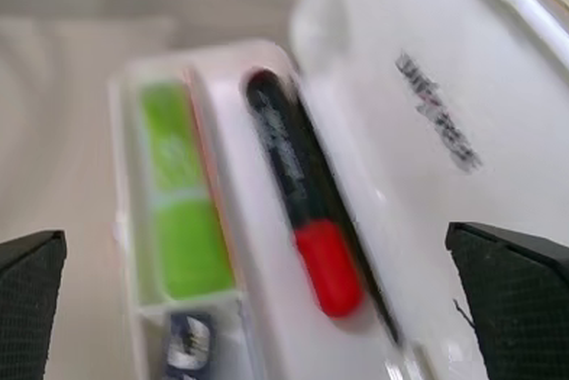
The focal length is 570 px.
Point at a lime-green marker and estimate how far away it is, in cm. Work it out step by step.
Pixel: (193, 257)
Edge pixels: (148, 197), (206, 183)
Span in the image = √((206 - 148)² + (197 - 183)²) = 60 px
Actual span ≈ 2.2 cm
Depth = focal length · actual span / span in the image = 570 · 2.2 / 60 = 20.9 cm
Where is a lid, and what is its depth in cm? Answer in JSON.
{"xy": [456, 105], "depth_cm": 16.6}
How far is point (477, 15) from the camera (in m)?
0.15
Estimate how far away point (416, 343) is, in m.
0.18
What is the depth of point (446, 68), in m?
0.17
